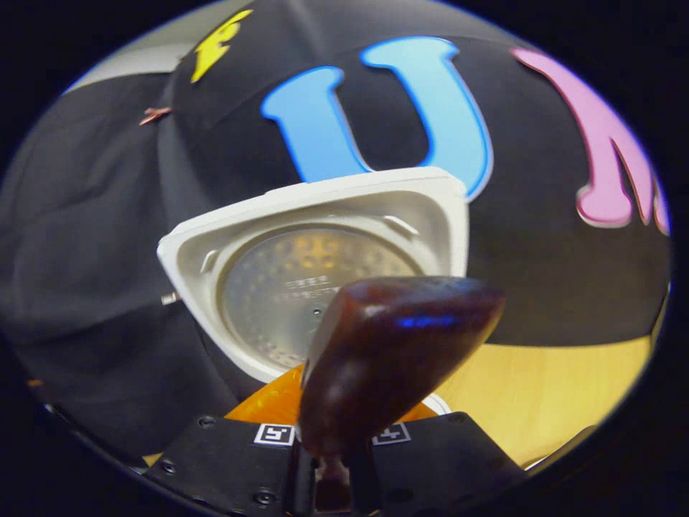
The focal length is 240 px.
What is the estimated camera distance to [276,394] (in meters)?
0.09

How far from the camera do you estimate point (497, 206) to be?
0.22 metres

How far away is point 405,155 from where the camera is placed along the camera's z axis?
25.3cm

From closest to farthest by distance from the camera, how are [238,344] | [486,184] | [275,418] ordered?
[275,418] → [238,344] → [486,184]

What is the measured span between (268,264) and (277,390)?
9.6 centimetres

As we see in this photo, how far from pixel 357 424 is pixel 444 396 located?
0.42 m

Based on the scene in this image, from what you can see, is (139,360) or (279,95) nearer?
(279,95)

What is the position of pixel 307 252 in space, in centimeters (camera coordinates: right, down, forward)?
(-2.4, -0.5, 15.0)

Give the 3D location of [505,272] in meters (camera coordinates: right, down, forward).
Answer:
(0.229, 0.020, 0.268)

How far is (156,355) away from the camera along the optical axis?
1.622 ft

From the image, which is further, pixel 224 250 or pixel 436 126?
pixel 436 126

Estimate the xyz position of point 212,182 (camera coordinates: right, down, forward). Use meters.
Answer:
(-0.333, -0.227, 0.494)

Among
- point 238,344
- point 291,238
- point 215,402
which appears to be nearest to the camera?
point 291,238

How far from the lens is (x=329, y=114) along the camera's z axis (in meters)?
0.27

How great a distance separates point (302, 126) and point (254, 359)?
1.206 ft

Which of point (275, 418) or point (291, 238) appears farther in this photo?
point (291, 238)

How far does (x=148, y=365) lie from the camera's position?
0.45 meters

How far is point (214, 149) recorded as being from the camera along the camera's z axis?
17.43 inches

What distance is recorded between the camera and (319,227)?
14.2cm

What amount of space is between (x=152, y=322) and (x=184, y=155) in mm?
623

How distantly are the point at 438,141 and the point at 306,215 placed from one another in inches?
7.79

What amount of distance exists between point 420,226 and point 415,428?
0.12 m

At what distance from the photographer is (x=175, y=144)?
513 mm
